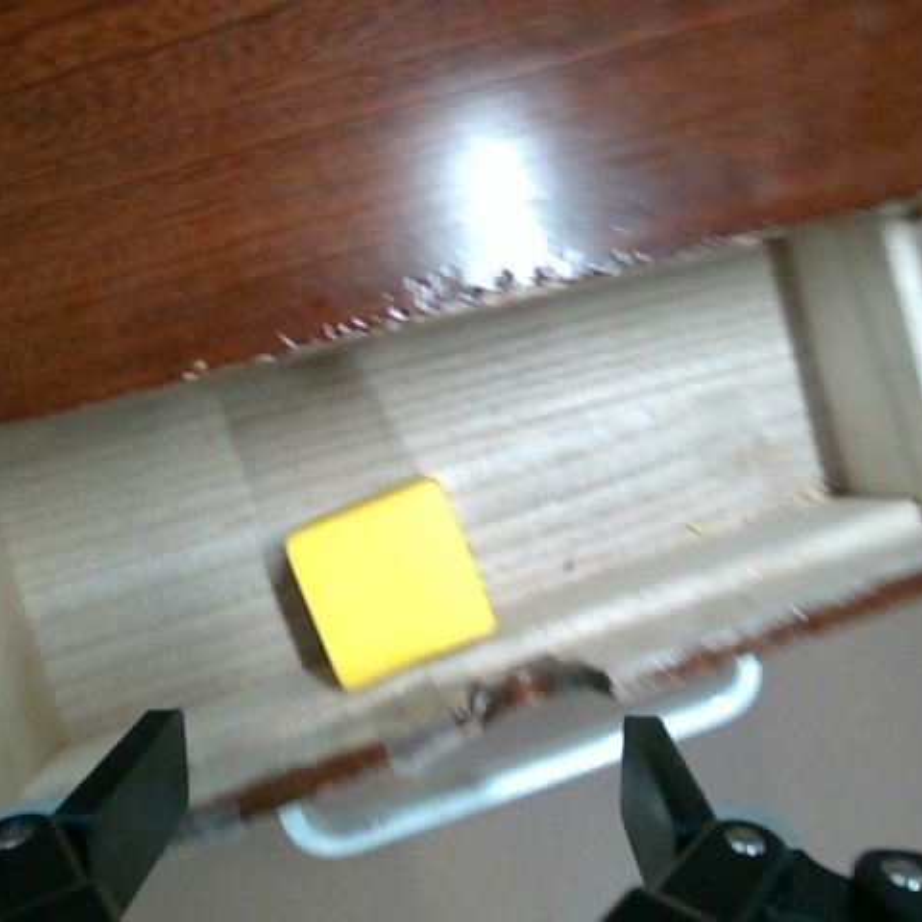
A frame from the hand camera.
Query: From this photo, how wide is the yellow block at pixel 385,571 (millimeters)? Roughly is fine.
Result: Somewhere near 48 millimeters.
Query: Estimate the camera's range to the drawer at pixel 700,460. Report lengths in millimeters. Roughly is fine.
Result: I'd say 278 millimeters.
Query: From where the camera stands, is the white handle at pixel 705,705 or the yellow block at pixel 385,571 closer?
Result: The yellow block, it seems.
